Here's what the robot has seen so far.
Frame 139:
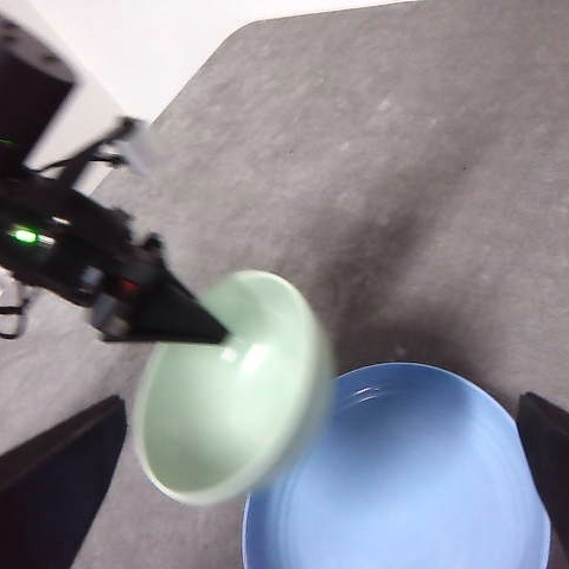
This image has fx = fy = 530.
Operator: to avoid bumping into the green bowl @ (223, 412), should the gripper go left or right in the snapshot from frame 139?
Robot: right
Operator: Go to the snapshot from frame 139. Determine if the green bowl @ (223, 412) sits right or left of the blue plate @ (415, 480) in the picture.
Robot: left
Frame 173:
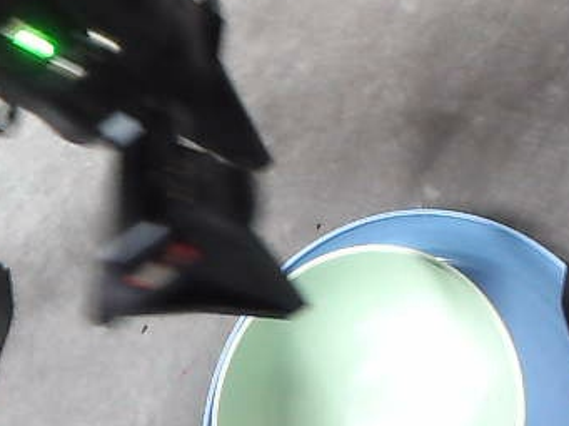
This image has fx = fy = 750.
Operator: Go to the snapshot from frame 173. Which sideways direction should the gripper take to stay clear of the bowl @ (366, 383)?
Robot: left
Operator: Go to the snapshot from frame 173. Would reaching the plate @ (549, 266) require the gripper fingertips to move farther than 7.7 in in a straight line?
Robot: yes
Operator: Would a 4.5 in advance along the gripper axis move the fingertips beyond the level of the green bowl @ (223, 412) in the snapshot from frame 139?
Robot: no
